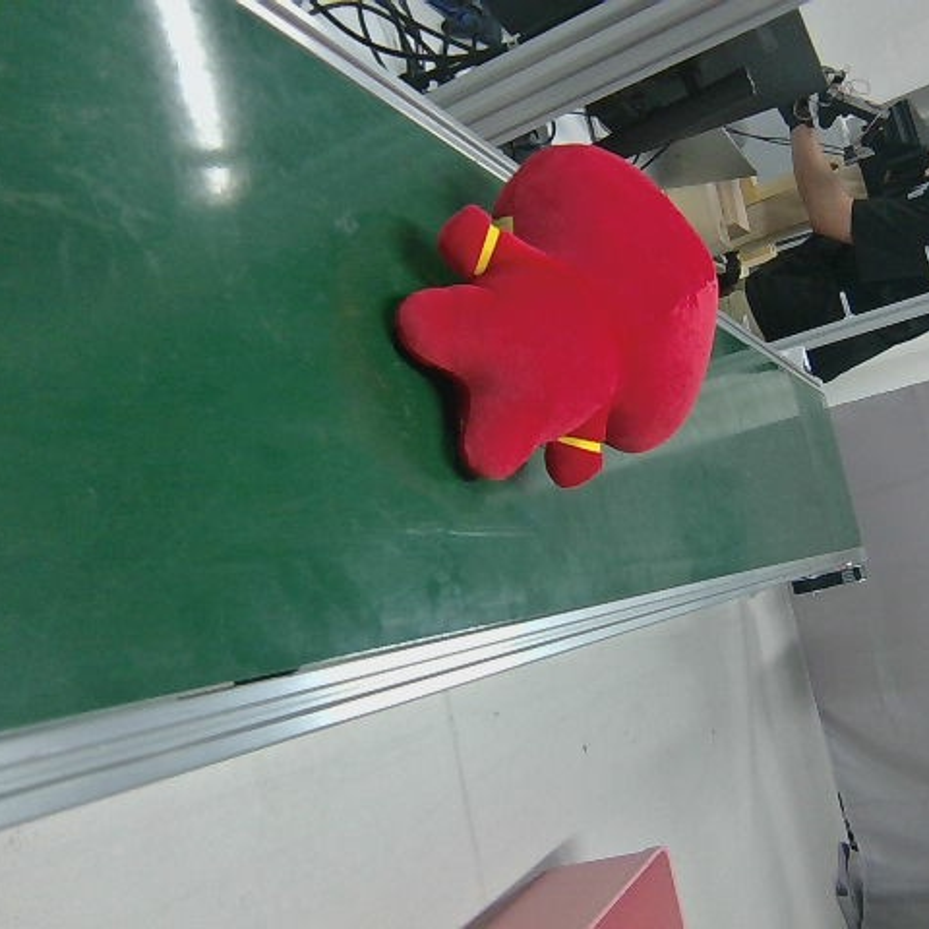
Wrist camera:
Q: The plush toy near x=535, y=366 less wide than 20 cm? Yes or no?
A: yes
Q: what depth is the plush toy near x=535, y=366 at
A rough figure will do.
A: ~39 cm
